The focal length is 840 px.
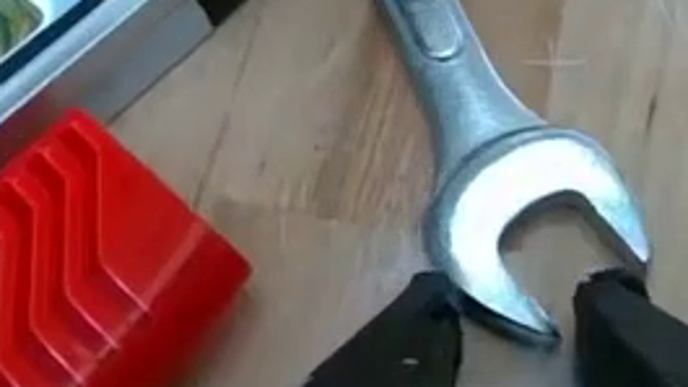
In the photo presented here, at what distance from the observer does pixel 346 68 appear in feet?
0.411

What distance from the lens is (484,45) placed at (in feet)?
0.408

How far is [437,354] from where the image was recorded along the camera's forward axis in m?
0.083

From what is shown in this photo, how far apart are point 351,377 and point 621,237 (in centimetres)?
4.9

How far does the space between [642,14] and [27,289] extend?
9.3 cm

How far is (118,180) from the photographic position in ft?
0.345

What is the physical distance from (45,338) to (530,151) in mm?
63

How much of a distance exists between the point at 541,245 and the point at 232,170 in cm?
4.4

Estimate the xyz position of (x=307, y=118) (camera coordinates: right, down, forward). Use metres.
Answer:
(-0.005, -0.011, 0.123)

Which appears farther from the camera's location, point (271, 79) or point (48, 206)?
point (271, 79)

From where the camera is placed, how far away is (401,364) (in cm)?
7.8

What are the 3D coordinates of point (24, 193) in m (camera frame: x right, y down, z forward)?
(-0.038, 0.000, 0.107)

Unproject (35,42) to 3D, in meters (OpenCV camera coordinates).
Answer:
(-0.041, -0.020, 0.117)

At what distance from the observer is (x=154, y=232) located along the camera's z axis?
10.2 centimetres

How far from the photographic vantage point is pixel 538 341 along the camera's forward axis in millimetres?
105

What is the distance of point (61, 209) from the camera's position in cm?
10.5

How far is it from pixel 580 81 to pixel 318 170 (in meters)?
0.040

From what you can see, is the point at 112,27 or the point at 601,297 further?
the point at 112,27

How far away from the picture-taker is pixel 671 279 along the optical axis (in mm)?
107

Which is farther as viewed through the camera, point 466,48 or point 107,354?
point 466,48

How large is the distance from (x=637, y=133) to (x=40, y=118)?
0.268 ft
